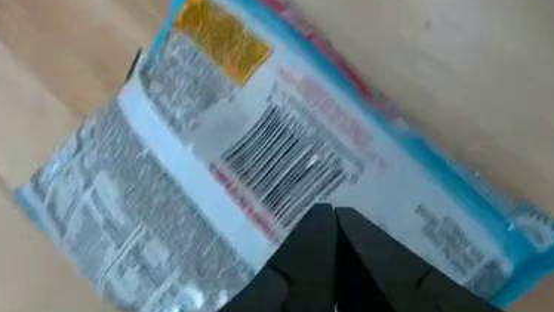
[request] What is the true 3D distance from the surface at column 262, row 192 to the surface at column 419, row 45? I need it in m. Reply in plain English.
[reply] Straight-line distance, the surface at column 262, row 192 to the surface at column 419, row 45: 0.074 meters.
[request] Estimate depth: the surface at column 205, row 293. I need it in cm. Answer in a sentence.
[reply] Looking through the camera, the surface at column 205, row 293 is about 12.3 centimeters away.
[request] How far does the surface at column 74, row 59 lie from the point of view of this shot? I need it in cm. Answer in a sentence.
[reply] Measured from the camera, the surface at column 74, row 59 is 19.9 centimeters away.
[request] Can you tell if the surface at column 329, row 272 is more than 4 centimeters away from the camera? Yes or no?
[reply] Yes
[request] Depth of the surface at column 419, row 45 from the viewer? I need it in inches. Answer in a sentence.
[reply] The surface at column 419, row 45 appears at a camera distance of 6.1 inches.
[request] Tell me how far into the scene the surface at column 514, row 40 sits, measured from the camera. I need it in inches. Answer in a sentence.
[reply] The camera sees the surface at column 514, row 40 at a depth of 5.7 inches.
